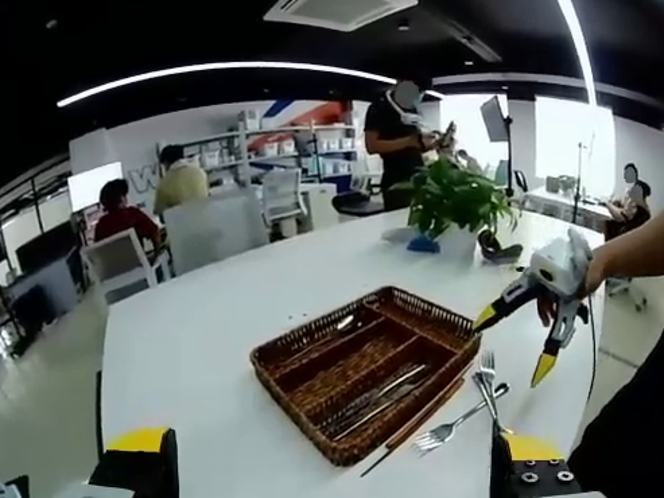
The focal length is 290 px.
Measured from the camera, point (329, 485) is 0.25 metres away.
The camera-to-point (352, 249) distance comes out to 1.04 metres.
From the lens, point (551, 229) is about 1.22 metres away.
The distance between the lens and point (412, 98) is 1.54 metres.
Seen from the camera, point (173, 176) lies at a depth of 2.02 metres.
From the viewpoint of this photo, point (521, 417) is 0.29 metres away.
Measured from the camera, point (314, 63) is 3.88 metres away.
